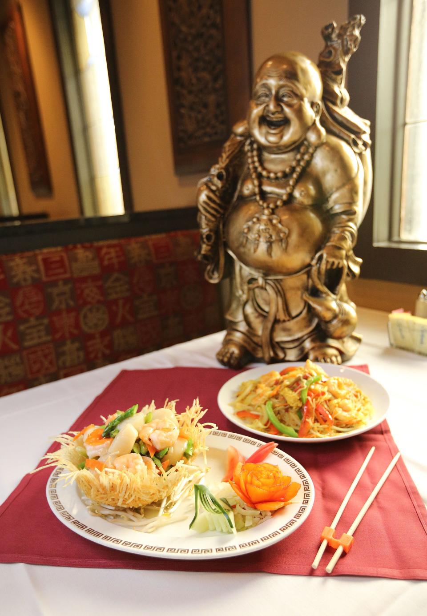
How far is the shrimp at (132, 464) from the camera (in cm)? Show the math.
Edges: (113, 464), (153, 462)
Real size ~ 4.8 cm
Size in pixels = sqrt((153 - 113)**2 + (464 - 462)**2) = 40 px
Focal length ~ 450 px
Depth = focal length * real size / size in pixels = 450 * 4.8 / 40 = 54.0 cm
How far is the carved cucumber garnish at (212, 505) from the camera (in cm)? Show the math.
Edges: (203, 484), (203, 531)
Real size ~ 5.4 cm
Size in pixels = 531 - 484 = 47 px
Depth = focal length * real size / size in pixels = 450 * 5.4 / 47 = 51.7 cm
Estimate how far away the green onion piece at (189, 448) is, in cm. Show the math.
Edges: (191, 439), (187, 458)
Real size ~ 2.6 cm
Size in pixels = sqrt((191 - 187)**2 + (458 - 439)**2) = 19 px
Depth = focal length * real size / size in pixels = 450 * 2.6 / 19 = 61.6 cm
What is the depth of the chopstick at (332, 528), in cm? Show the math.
Edges: (370, 448), (312, 569)
Real size ~ 16.7 cm
Size in pixels = sqrt((370 - 312)**2 + (569 - 448)**2) = 134 px
Depth = focal length * real size / size in pixels = 450 * 16.7 / 134 = 56.1 cm
